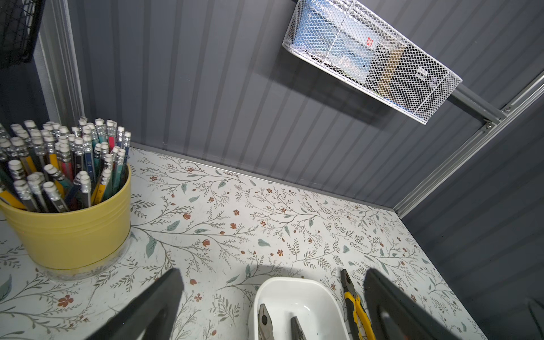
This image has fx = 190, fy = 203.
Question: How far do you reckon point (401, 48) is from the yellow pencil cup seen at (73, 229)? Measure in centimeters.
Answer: Somewhere around 61.5 cm.

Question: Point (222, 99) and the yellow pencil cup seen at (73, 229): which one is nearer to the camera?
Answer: the yellow pencil cup seen at (73, 229)

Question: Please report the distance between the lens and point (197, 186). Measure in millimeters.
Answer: Close to 503 mm.

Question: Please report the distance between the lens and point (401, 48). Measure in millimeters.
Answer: Roughly 405 mm.

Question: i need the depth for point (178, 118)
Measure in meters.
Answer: 0.525 m from the camera.

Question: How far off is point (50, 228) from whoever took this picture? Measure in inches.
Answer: That's 7.9 in.

